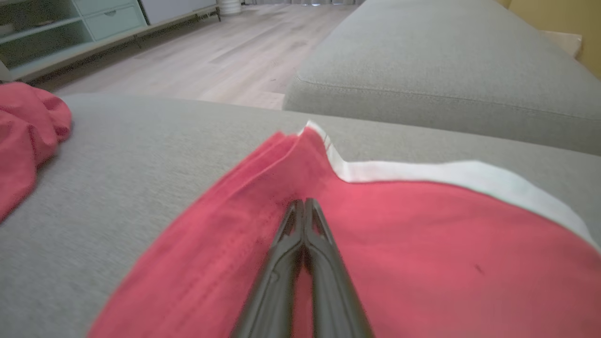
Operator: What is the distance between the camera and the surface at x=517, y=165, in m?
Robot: It's about 0.172 metres away.
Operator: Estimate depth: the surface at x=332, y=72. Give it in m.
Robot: Estimated at 0.407 metres.
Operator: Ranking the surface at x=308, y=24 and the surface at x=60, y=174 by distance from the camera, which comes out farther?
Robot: My answer is the surface at x=308, y=24.
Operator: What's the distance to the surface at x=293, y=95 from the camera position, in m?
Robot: It's about 0.438 metres away.
